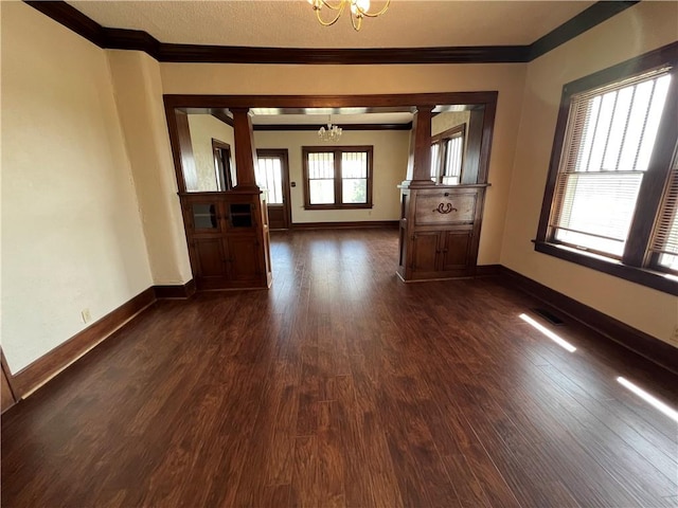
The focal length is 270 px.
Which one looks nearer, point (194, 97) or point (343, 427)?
point (343, 427)

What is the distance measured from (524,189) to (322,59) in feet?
9.37

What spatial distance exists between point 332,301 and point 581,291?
2501 millimetres

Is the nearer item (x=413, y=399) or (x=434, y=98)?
(x=413, y=399)

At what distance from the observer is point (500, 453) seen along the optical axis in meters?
1.39

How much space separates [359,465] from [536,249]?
3.06 meters

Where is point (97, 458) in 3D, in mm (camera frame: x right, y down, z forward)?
(-1253, 1066, 1407)

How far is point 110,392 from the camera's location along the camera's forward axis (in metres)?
1.88

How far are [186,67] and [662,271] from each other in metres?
4.75

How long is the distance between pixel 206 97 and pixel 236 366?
290 cm

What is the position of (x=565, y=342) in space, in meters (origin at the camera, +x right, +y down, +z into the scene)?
(1.93, 0.76, 2.31)

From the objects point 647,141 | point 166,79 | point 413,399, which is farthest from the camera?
point 166,79

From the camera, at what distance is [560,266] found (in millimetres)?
2828

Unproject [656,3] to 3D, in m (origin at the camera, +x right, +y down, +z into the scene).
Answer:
(2.30, -1.81, 1.96)

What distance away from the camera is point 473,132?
3.55m

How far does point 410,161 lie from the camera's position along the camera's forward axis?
3.56m

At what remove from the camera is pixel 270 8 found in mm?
2289

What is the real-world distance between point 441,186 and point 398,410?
2.73m

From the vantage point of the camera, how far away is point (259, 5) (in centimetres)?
225

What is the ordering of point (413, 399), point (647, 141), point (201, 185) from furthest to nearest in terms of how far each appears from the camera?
point (201, 185)
point (647, 141)
point (413, 399)

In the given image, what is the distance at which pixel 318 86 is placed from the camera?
3141 mm

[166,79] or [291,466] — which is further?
[166,79]

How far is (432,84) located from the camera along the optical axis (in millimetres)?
3195
